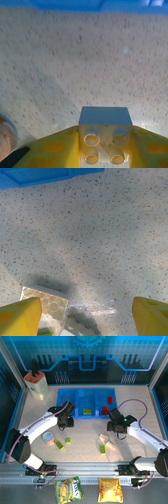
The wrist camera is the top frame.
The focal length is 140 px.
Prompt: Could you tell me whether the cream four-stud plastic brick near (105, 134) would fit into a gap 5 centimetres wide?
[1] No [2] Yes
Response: 2

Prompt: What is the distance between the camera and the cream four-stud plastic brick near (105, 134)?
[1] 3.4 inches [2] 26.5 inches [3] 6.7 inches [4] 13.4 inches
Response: 1

